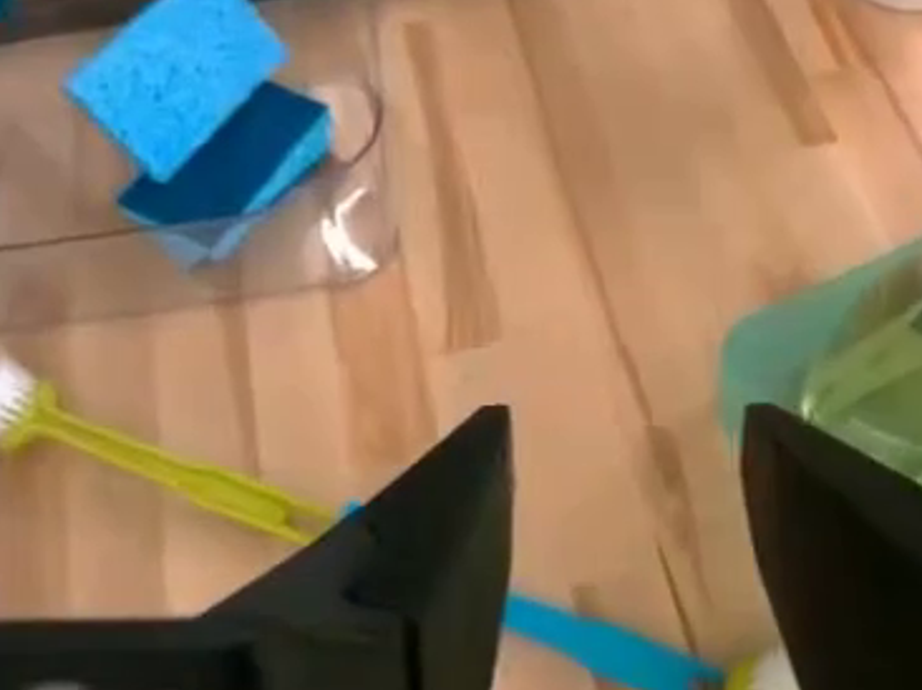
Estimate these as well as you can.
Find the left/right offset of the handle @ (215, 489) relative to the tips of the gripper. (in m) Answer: left by 0.173 m
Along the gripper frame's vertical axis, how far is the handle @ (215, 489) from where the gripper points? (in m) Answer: down by 0.155 m
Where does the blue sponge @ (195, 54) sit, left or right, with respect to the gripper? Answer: left
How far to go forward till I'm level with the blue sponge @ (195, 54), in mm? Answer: ~348 mm
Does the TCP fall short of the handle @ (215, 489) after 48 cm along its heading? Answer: no
